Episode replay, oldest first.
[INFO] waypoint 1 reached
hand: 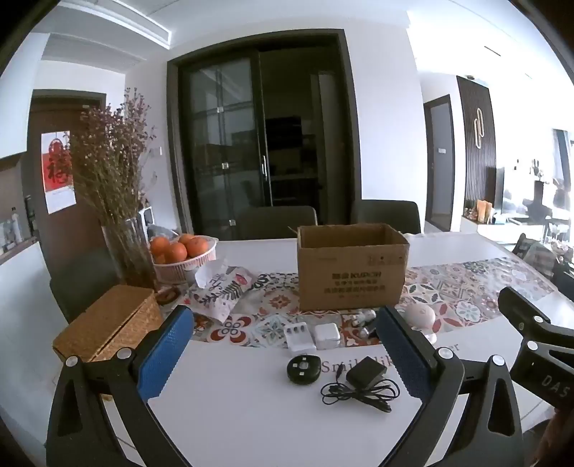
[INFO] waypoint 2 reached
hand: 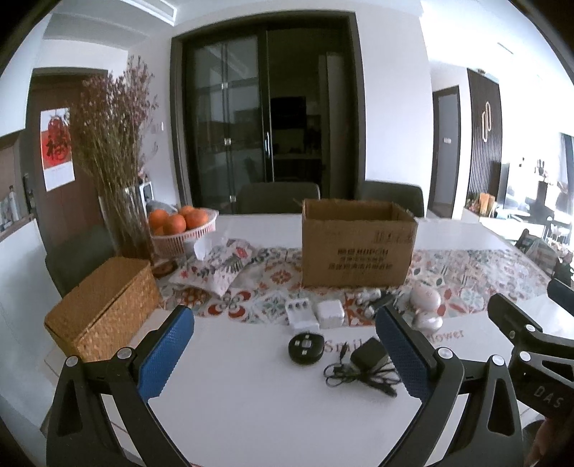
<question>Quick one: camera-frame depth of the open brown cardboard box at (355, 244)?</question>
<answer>approx. 15.7 inches</answer>
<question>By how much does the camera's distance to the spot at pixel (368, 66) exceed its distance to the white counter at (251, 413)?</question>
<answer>approx. 36.5 inches</answer>
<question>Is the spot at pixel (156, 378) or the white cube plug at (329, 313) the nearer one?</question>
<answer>the spot at pixel (156, 378)</answer>
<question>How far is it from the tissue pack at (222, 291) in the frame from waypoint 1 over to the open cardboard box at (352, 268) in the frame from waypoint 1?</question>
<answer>approx. 11.2 inches</answer>
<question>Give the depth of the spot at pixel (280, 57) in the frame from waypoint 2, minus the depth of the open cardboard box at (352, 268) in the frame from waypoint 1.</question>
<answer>36.6 inches</answer>
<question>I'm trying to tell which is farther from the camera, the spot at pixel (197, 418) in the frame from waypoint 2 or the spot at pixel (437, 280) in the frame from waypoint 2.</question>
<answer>the spot at pixel (437, 280) in the frame from waypoint 2</answer>
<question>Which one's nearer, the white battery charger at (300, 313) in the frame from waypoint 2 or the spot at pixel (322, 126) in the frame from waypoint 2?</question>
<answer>the white battery charger at (300, 313) in the frame from waypoint 2</answer>
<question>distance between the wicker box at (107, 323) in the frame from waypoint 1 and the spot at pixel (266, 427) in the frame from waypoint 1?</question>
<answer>approx. 13.2 inches</answer>
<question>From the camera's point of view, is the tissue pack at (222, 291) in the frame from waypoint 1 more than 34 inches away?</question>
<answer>no</answer>
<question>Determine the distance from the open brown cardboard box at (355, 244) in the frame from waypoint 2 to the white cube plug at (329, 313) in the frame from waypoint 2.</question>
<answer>approx. 5.4 inches</answer>
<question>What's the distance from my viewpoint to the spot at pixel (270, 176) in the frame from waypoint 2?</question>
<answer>approx. 68.5 inches</answer>
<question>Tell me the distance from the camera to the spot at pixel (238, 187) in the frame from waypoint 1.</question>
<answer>approx. 71.4 inches</answer>
